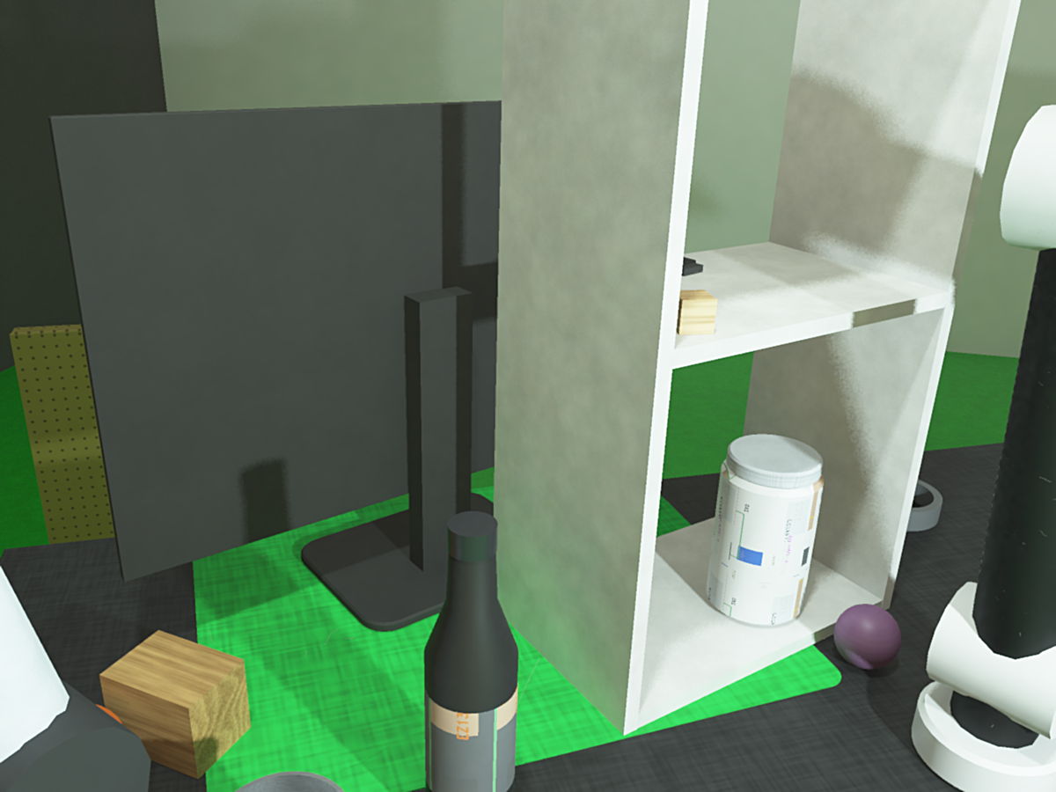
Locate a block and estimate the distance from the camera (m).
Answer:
[696, 312], 0.625 m

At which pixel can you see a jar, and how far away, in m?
(764, 529), 0.784 m

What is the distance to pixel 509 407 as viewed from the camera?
2.514 feet

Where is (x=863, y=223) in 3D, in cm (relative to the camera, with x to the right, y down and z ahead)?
(29.3, -15.1, 81.0)

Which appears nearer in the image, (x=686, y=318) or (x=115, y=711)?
(x=686, y=318)

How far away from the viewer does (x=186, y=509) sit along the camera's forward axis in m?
0.75

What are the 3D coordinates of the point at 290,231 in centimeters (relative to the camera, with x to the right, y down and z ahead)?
(-18.6, -12.9, 72.7)

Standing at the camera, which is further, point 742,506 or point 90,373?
point 742,506

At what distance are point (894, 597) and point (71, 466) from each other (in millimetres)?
1725

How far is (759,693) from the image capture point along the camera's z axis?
2.505 feet

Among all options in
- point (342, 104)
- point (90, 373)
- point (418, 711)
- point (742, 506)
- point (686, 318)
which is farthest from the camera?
point (342, 104)

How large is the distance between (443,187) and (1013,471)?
1.613 ft

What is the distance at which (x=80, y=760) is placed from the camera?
1.456 ft

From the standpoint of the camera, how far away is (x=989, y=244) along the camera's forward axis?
12.173 feet

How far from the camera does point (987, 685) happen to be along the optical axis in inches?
25.57

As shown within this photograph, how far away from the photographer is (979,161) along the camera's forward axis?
71.8 centimetres

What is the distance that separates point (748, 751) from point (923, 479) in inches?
22.10

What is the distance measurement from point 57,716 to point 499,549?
0.43 metres

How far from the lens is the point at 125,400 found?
2.262 feet
